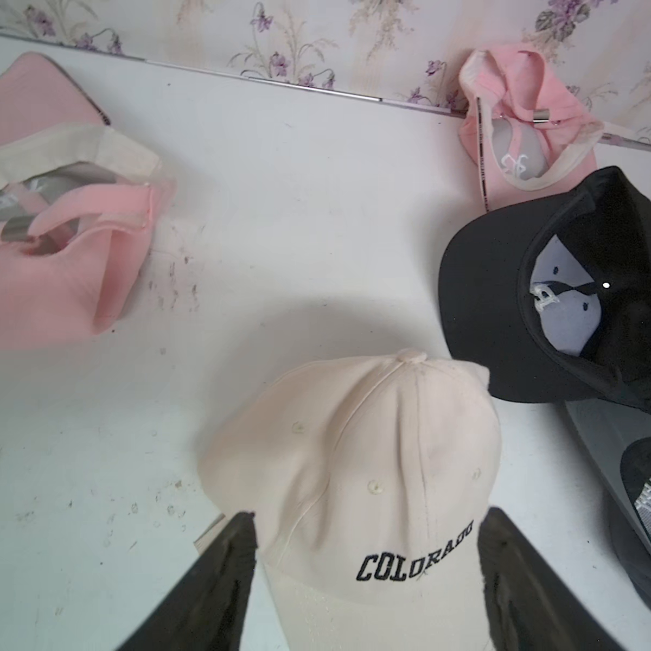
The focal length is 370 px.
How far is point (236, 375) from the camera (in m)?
0.289
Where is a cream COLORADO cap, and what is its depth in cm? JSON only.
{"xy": [365, 439], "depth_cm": 20.2}
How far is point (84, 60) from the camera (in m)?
0.371
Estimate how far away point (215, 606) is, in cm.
7.1
